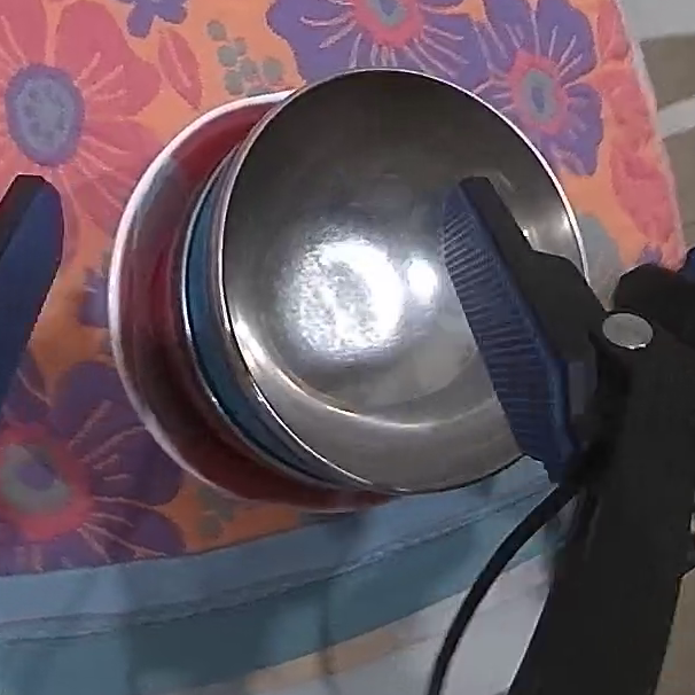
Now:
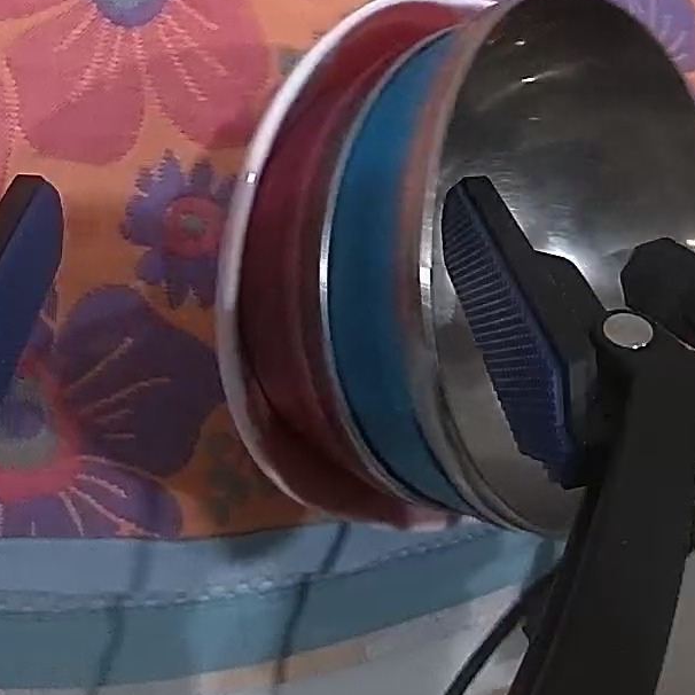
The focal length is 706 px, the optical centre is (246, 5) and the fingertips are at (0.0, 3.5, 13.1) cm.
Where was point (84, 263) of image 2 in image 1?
[57, 347]
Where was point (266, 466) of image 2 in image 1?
[215, 485]
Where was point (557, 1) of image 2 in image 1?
[340, 83]
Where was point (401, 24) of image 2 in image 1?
[230, 128]
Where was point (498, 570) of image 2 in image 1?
[476, 560]
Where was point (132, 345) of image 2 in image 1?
[110, 405]
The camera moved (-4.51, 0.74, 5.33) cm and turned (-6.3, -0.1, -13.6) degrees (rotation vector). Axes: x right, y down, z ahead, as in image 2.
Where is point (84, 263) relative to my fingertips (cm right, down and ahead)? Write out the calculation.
Same point in image 1: (57, 347)
Lens distortion: too large to triangulate
Estimated depth ≈ 17.7 cm
Right of the camera ≈ -4.4 cm
Down from the camera ≈ 6.9 cm
Offset = (right, down, depth) - fingertips = (-4.4, 6.9, 17.7) - (0.0, 3.5, 13.1) = (-4.4, 3.4, 4.6) cm
If I closed now, would that point be between the fingertips? no
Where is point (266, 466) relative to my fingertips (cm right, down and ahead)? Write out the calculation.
Same point in image 1: (215, 485)
Lens distortion: too large to triangulate
Estimated depth ≈ 11.6 cm
Right of the camera ≈ 0.4 cm
Down from the camera ≈ 8.9 cm
Offset = (right, down, depth) - fingertips = (0.4, 8.9, 11.6) - (0.0, 3.5, 13.1) = (0.4, 5.4, -1.5) cm
If I closed now, would that point be between the fingertips? no
